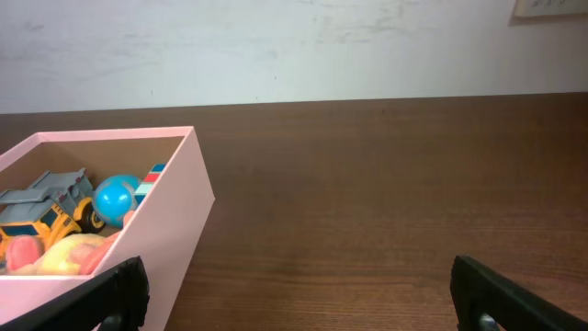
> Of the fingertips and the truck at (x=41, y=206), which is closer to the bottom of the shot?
the fingertips
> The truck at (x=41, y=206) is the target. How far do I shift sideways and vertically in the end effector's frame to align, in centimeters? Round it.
left: 24 centimeters, then down: 8 centimeters
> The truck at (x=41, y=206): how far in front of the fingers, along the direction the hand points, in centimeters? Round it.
17 centimeters
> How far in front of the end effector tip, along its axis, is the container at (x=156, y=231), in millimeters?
124 millimeters
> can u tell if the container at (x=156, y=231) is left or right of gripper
left
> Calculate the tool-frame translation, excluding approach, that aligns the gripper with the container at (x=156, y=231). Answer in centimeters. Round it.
left: 11 centimeters, then down: 8 centimeters
